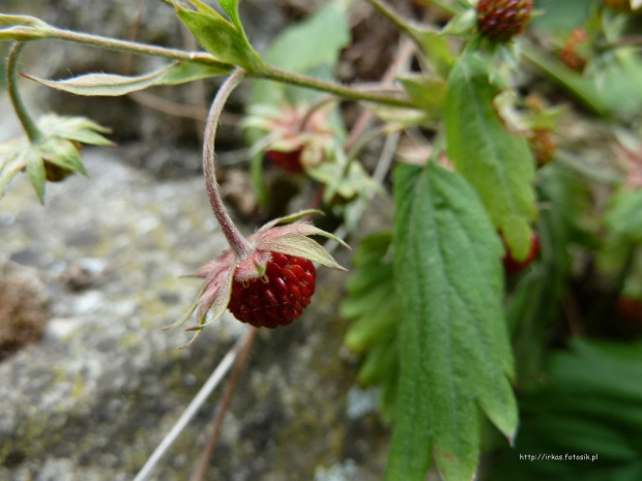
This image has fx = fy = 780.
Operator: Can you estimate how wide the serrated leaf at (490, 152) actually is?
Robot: 0.011 m
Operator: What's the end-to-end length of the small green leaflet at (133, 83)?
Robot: 0.025 m
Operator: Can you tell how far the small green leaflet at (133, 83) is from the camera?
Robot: 0.095 m
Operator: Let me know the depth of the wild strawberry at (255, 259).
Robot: 0.091 m
